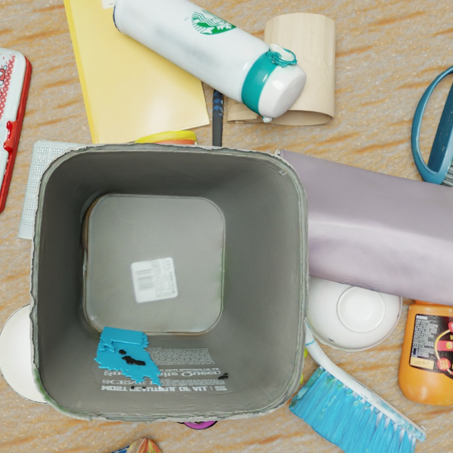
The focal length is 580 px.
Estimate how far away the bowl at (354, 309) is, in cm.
64.1
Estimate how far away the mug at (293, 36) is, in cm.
64.6
